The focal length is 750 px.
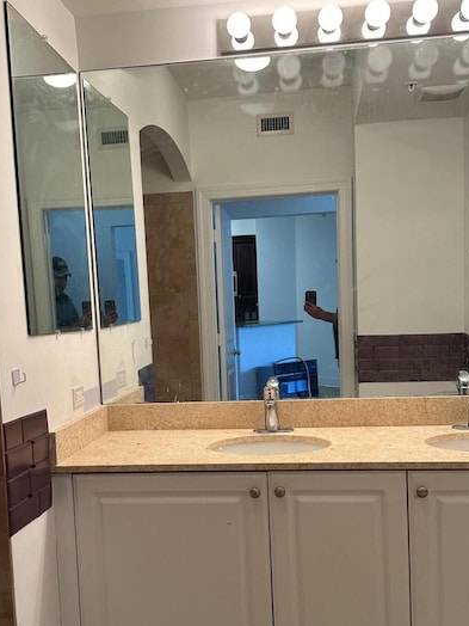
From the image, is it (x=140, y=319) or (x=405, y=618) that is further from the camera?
(x=140, y=319)

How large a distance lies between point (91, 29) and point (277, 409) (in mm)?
1487

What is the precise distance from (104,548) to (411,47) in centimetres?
191

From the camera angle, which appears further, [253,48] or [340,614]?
[253,48]

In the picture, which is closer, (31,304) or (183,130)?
(31,304)

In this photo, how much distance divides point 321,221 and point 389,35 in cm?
64

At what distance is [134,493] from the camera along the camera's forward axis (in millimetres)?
2181

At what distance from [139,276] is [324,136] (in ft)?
2.69

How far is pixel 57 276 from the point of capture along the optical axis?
2.31 metres

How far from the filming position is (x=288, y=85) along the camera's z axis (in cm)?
267

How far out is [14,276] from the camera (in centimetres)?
201

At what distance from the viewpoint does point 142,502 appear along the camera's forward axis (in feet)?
7.14

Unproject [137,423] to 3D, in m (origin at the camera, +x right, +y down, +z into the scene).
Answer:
(-0.36, 0.41, 2.74)

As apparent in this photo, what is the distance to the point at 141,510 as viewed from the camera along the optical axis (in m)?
2.18

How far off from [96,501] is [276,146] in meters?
1.37

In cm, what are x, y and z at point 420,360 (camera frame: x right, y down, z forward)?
(66, 17, 266)

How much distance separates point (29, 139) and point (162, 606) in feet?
4.66

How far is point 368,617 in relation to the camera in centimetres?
210

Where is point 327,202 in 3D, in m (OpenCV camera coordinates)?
(0.33, -0.38, 2.68)

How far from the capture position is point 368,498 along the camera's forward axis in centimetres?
209

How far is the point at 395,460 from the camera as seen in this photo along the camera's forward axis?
2087 mm
